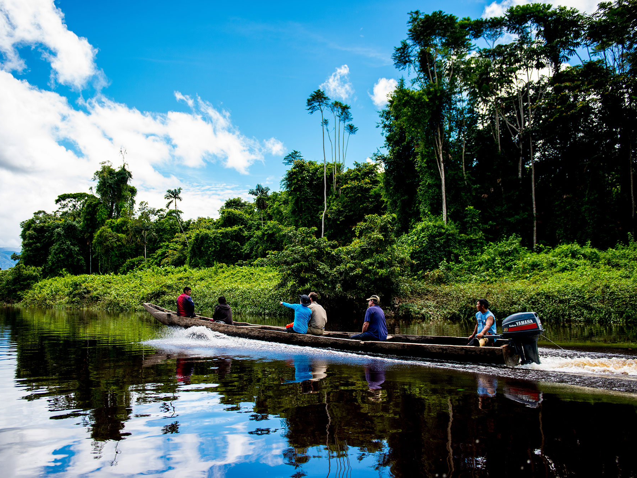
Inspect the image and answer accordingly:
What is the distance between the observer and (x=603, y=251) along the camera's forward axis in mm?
19077

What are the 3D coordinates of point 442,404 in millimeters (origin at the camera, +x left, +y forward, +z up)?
(-1435, 4582, -1913)

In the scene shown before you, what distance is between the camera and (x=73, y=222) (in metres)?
44.3

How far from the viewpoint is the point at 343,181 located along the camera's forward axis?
33930 mm

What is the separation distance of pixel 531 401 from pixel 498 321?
9885 mm

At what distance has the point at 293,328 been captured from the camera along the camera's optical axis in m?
9.40

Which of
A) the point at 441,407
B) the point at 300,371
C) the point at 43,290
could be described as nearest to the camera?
the point at 441,407

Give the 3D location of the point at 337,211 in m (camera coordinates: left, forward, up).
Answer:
(-1.50, 31.70, 2.24)

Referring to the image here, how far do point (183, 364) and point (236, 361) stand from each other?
101 cm

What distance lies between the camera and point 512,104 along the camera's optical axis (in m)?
23.6

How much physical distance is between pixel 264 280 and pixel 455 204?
1250 centimetres

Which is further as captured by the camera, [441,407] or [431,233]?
[431,233]

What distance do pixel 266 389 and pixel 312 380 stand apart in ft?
2.69

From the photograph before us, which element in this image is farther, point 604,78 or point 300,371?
point 604,78

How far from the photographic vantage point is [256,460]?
3.18 m

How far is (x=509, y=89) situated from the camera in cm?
2344

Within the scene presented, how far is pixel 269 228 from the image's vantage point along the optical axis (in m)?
33.1

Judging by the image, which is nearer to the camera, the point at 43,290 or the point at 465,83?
the point at 465,83

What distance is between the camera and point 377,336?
8.32 m

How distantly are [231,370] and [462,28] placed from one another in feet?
79.8

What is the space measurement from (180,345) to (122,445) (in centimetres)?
688

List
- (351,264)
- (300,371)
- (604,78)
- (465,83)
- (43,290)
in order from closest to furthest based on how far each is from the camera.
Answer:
(300,371)
(351,264)
(604,78)
(465,83)
(43,290)

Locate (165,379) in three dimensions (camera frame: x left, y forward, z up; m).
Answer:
(2.39, 6.07, -2.19)
